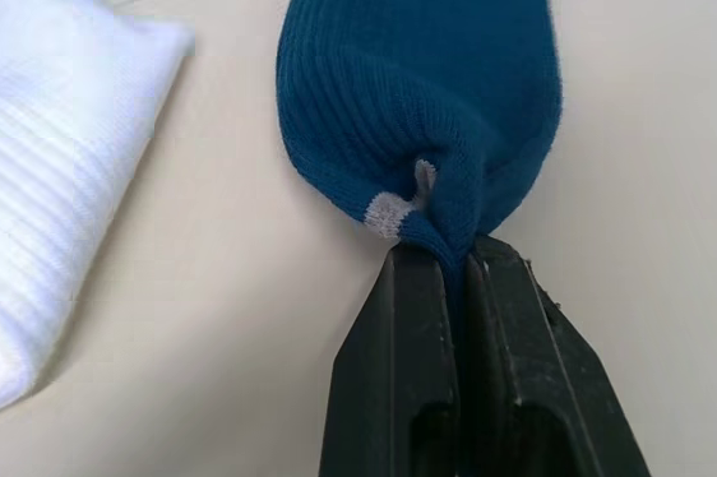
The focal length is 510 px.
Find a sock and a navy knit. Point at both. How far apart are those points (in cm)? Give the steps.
Sock: pixel (83, 74), depth: about 12.4 cm
Navy knit: pixel (420, 84), depth: about 10.1 cm
Gap in the image plane: about 8.3 cm
Depth gap = 12.4 - 10.1 = 2.3 cm
Total distance = sqrt(gap in the image plane^2 + depth gap^2) = sqrt(8.3^2 + 2.3^2) = 8.6 cm
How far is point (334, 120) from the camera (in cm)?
10.2
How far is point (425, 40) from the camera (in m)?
0.117
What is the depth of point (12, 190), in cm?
10.0
